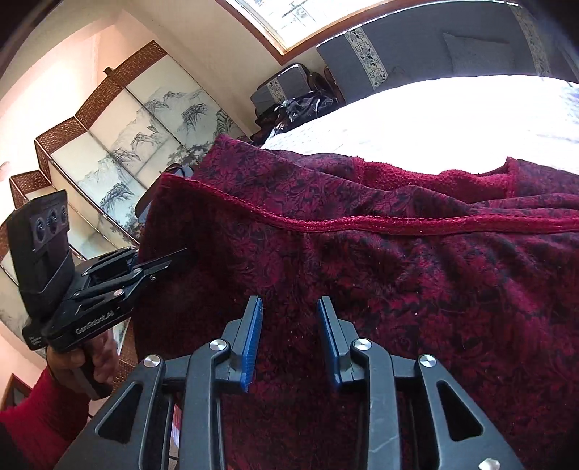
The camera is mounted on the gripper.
Say whether the spot at pixel (215, 71) is located less than 80 cm from the camera that shot this. (Y/N) N.
Camera-to-spot at pixel (149, 109) range? Its depth is about 134.5 cm.
Tell me the distance from the viewpoint to the spot at pixel (389, 287). It's roughly 10.5 cm from the lens.
How far into the scene is the spot at pixel (168, 204), counting from the camera? Maybe 15.8 cm.
